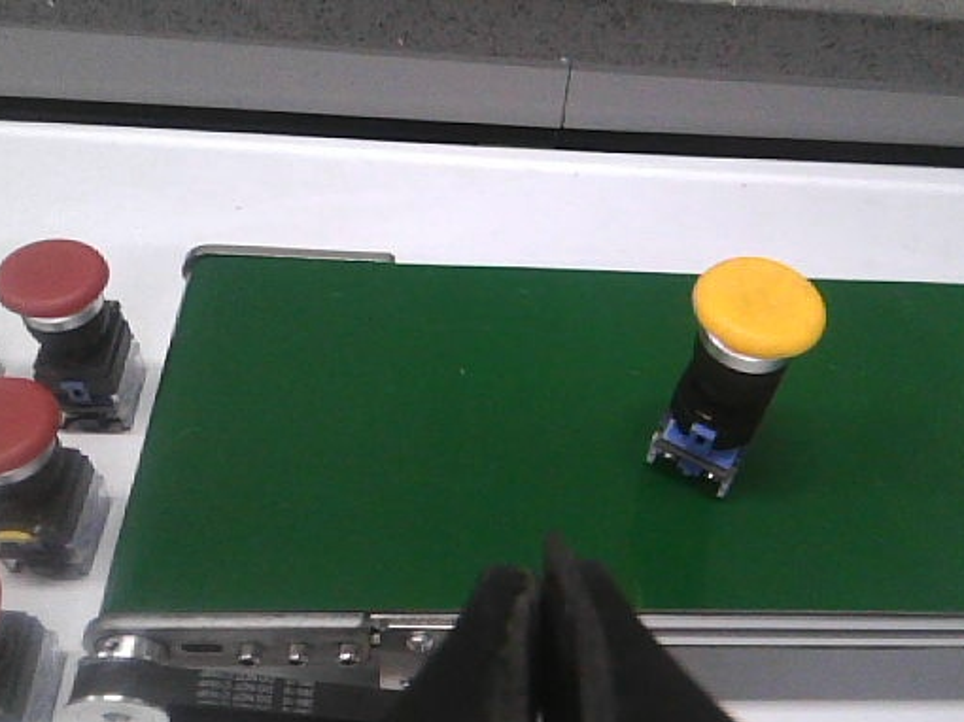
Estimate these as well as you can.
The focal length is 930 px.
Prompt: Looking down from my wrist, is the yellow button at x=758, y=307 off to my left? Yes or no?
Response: No.

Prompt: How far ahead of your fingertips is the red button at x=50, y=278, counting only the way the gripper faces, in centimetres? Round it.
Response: Ignoring sideways offset, the red button at x=50, y=278 is ahead of the fingertips along the tool axis by 24 centimetres.

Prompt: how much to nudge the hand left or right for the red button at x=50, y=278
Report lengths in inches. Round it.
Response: The sideways correction needed to align the end effector with the red button at x=50, y=278 is 7 inches left.

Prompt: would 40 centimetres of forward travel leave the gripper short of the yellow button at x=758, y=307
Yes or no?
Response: No.

